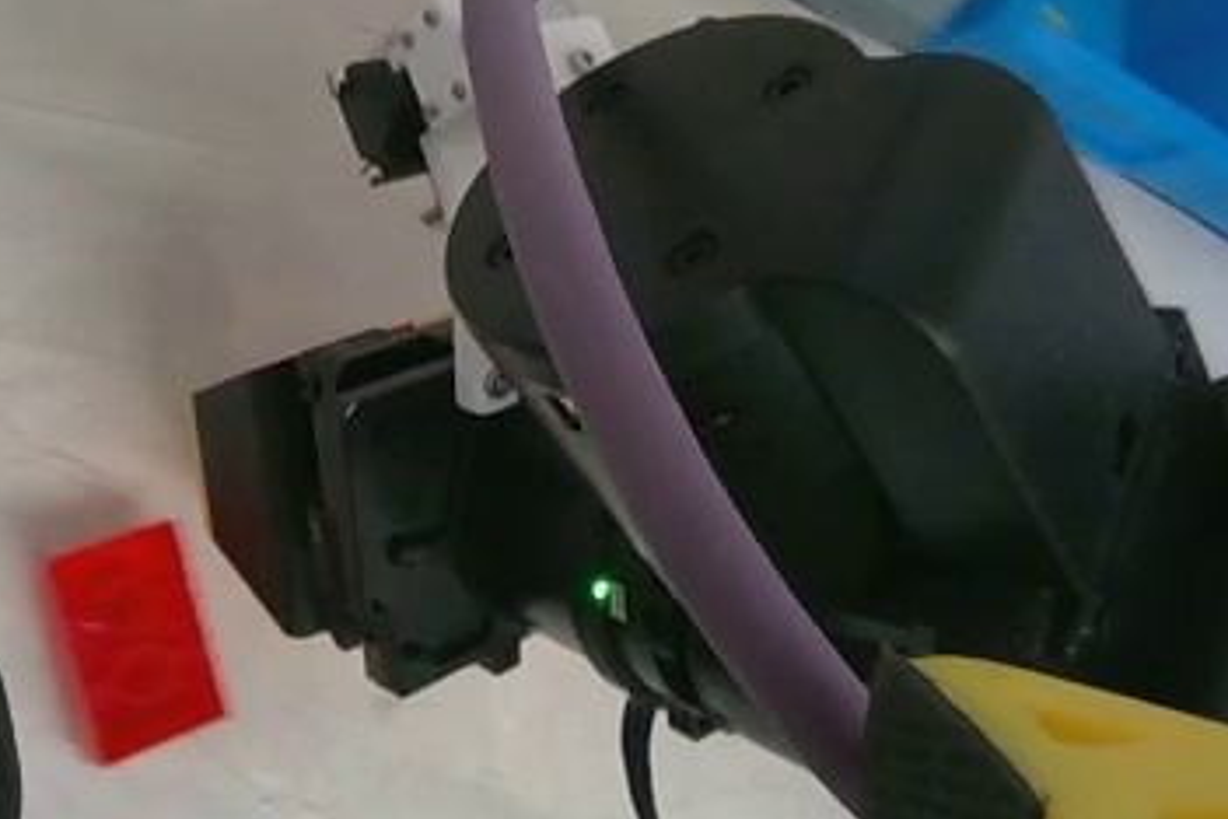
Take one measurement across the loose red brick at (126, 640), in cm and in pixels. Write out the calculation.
Actual size ≈ 4.8 cm
Endpoints: (98, 537), (156, 746)
Size in the image = √((156 - 98)² + (746 - 537)²) = 217 px
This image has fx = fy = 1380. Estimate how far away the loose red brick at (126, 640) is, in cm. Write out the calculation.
Distance from the camera = focal length · actual size / size in the image = 1380 · 4.8 / 217 = 30.5 cm
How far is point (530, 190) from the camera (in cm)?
11.9
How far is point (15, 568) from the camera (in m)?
0.322
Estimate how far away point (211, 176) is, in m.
0.368
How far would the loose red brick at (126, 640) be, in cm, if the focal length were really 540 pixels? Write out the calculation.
Distance from the camera = focal length · actual size / size in the image = 540 · 4.8 / 217 = 11.9 cm
